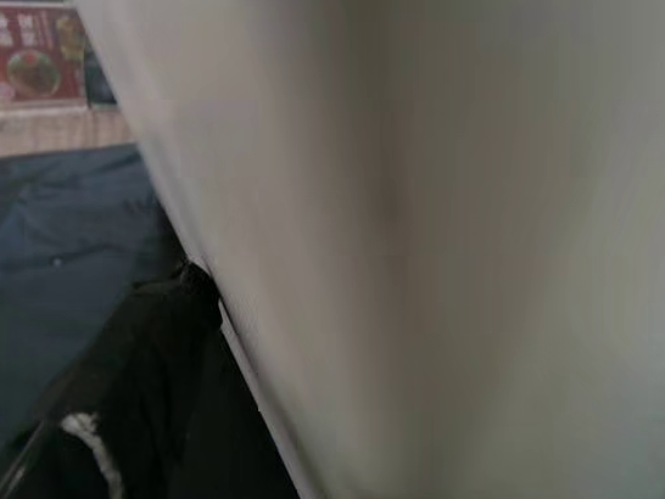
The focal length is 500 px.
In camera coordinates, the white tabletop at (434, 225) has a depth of 53 mm.
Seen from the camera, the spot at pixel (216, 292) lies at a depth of 103 mm.
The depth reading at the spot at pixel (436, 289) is 56 mm.
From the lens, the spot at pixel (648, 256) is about 56 mm away.
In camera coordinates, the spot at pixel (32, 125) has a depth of 909 mm.
